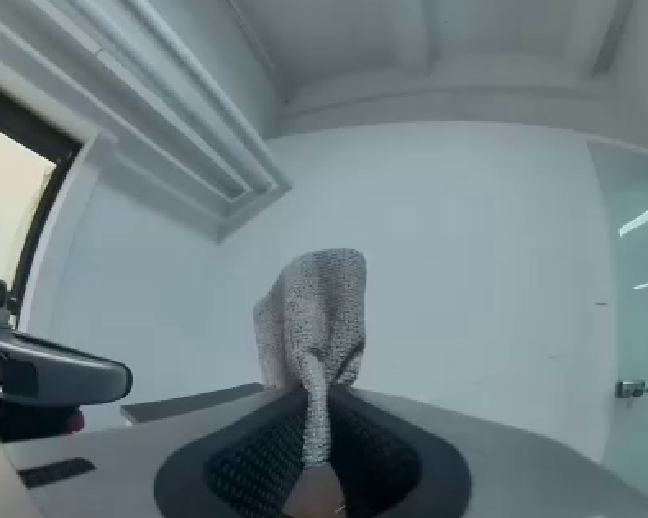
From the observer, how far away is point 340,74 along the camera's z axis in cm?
219.3

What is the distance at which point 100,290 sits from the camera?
98.7cm

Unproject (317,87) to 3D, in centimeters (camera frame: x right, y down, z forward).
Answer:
(-5.8, -173.2, 223.7)

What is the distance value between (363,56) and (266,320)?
2.71m

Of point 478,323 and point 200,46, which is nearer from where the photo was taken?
point 478,323

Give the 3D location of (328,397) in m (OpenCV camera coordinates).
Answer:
(0.002, 0.059, 0.097)

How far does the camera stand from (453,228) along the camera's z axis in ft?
4.18

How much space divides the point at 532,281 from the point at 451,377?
0.64 m

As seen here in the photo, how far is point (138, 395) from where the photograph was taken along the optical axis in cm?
108.9

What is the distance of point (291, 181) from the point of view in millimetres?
1717

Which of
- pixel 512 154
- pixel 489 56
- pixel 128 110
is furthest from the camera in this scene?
pixel 489 56

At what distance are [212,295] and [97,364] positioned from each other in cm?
169.5

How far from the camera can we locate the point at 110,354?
98.4cm

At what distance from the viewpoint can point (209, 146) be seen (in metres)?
1.34

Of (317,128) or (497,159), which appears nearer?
(497,159)

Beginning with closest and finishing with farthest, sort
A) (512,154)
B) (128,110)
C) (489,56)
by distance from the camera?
1. (128,110)
2. (512,154)
3. (489,56)

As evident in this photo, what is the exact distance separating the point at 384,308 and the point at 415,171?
86.4cm

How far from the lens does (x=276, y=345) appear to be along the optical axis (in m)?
0.12

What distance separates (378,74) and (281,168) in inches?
58.47

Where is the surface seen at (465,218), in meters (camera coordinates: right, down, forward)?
(0.778, -0.223, 1.269)

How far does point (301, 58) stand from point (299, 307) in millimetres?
2773

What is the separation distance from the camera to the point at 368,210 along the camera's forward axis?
1.47 meters

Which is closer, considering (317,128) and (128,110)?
(128,110)
